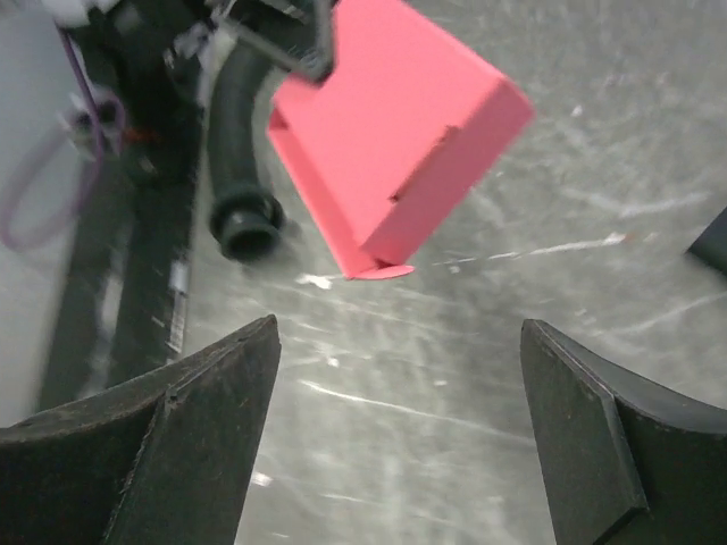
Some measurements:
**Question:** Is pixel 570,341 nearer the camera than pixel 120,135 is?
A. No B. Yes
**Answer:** B

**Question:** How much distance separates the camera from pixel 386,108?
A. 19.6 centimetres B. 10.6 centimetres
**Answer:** A

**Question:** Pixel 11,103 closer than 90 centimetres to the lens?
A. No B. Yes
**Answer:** B

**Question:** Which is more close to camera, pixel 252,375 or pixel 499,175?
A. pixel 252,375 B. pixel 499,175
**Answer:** A

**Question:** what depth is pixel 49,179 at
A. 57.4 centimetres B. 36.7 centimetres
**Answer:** A

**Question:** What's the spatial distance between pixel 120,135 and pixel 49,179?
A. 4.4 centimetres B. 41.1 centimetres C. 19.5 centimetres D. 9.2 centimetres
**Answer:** D

